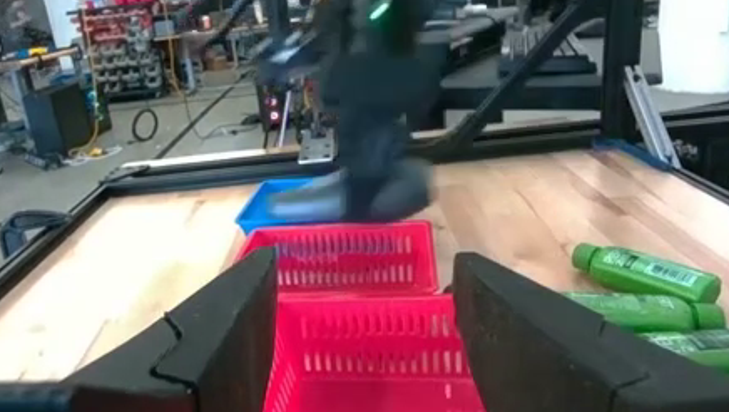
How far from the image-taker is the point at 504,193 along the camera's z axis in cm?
71.5

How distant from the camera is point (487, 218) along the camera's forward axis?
25.42 inches

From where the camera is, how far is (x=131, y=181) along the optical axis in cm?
87.2

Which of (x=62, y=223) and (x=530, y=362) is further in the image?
(x=62, y=223)

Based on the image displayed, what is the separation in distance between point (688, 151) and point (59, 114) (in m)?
3.567

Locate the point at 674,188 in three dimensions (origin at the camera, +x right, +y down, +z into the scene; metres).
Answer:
(0.376, -0.022, 0.690)

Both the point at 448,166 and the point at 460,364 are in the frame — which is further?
the point at 448,166

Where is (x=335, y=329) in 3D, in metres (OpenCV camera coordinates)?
(-0.022, 0.088, 0.396)

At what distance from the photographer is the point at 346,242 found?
443 mm

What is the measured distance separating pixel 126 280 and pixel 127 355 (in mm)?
578

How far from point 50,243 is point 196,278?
0.861 feet

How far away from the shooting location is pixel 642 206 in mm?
646

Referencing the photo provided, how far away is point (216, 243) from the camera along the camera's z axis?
0.655 m

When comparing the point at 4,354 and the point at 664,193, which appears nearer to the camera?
the point at 4,354

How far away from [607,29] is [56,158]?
3.599 metres

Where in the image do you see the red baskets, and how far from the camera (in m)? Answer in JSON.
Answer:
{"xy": [355, 325], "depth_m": 0.394}

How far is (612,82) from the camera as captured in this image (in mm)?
809

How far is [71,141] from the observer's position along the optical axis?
11.363 ft
